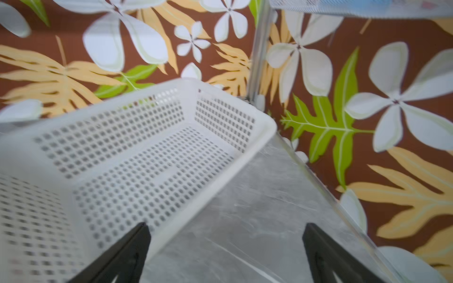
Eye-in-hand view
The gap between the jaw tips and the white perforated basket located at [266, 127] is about 212 mm.
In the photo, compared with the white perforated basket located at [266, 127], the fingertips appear lower.
